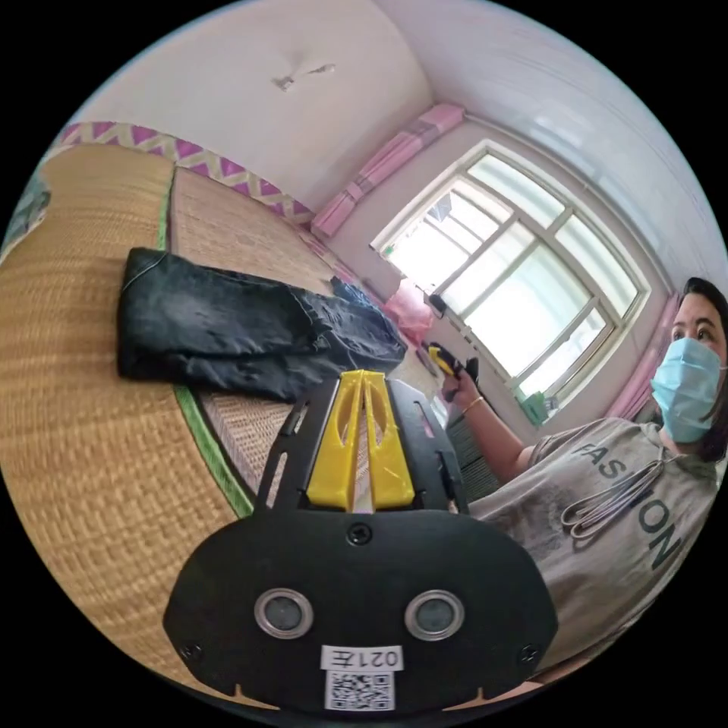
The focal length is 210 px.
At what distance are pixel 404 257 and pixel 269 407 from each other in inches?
116.09

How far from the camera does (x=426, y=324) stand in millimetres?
2101

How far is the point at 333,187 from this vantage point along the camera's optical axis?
2.611 meters

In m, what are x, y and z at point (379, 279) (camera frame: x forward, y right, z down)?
(2.749, 0.213, -1.130)

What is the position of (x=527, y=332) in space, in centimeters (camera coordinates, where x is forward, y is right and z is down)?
(218.9, 202.2, -40.0)

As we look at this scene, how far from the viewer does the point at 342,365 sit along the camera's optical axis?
63.7cm

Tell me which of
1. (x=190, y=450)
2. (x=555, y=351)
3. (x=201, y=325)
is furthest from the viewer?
(x=555, y=351)

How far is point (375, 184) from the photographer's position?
246.9 centimetres

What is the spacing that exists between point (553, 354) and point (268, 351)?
297.3cm

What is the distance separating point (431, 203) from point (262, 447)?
3.429 metres

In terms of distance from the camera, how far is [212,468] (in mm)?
222

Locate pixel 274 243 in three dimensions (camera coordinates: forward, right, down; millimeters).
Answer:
(1211, -587, -794)

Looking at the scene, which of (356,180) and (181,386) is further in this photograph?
(356,180)

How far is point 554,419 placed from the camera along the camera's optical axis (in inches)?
78.36

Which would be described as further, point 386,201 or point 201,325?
point 386,201

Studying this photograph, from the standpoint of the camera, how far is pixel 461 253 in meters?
2.474

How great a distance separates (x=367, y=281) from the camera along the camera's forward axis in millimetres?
2796

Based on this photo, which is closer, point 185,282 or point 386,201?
point 185,282

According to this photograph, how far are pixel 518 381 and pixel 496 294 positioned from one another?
44.29 inches

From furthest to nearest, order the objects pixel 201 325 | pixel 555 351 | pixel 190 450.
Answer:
pixel 555 351
pixel 201 325
pixel 190 450

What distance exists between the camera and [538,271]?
203.3cm

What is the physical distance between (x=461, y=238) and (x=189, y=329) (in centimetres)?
315.7

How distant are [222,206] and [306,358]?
143.6 centimetres
